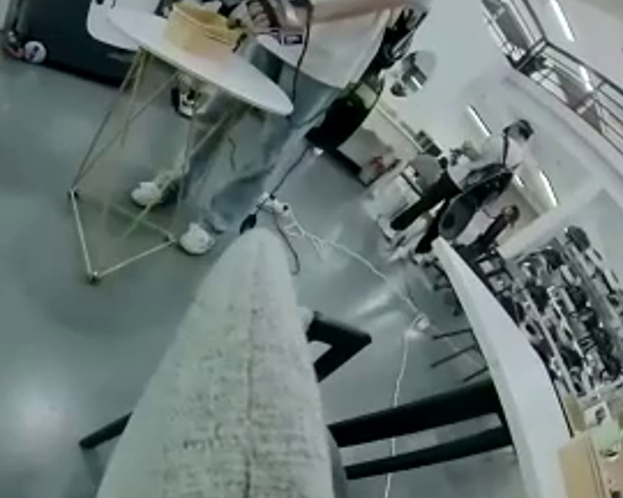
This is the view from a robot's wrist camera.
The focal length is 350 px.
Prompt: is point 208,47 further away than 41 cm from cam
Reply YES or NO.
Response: YES

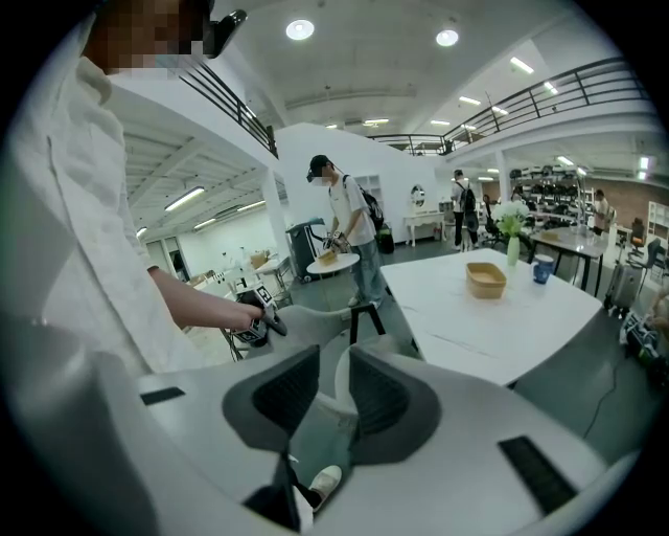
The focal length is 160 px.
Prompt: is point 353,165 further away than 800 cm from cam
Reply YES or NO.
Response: NO

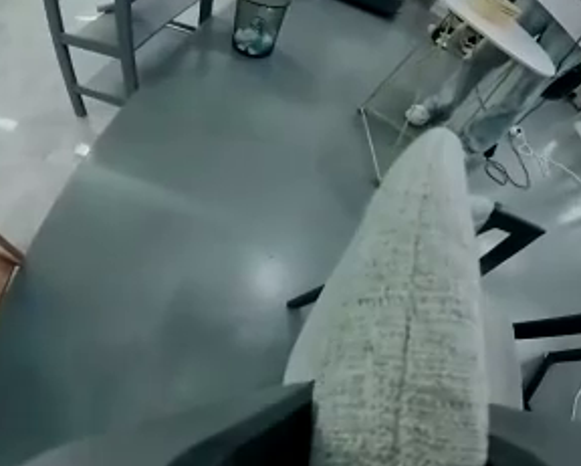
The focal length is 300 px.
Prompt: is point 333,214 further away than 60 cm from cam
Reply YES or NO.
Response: YES

